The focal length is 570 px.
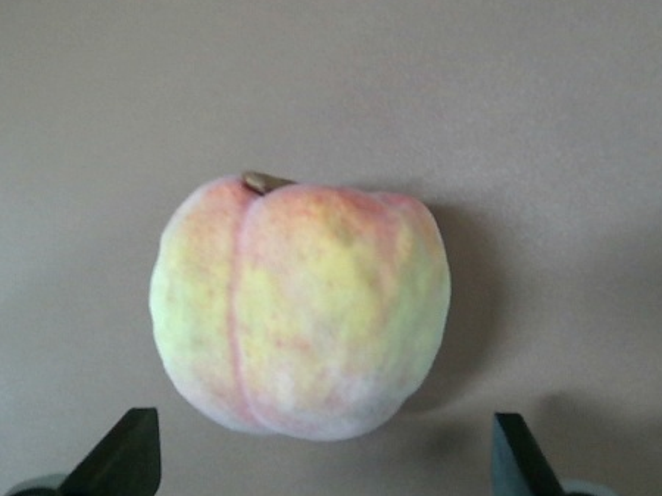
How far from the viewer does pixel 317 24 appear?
19.7 centimetres

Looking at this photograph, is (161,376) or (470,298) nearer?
(470,298)

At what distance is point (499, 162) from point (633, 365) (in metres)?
0.07

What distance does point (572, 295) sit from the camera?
160 millimetres

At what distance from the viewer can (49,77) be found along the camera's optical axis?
0.854 ft

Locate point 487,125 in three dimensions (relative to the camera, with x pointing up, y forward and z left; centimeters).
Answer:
(3.7, 17.0, -4.8)

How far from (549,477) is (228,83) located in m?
0.17

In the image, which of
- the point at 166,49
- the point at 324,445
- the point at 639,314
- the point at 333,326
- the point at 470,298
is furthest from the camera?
the point at 166,49

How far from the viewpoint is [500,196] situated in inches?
6.64

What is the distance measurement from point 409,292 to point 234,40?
0.13m

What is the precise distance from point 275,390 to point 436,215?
0.256ft

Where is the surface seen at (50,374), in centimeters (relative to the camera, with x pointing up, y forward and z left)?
(-5.5, 25.9, 12.2)

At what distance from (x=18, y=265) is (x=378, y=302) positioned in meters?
0.21

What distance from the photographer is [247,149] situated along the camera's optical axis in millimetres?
211

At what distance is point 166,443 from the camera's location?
0.757 feet

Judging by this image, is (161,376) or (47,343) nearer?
(161,376)

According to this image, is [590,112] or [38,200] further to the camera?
[38,200]

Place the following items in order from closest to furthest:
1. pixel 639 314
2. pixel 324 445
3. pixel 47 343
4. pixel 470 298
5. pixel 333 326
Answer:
pixel 333 326, pixel 639 314, pixel 470 298, pixel 324 445, pixel 47 343

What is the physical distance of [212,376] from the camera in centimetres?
13.7

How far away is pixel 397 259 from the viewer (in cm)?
13.2

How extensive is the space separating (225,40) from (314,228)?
12.0 centimetres

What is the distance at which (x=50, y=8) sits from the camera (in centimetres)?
26.0

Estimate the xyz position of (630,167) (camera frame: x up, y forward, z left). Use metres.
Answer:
(0.022, 0.152, -0.083)
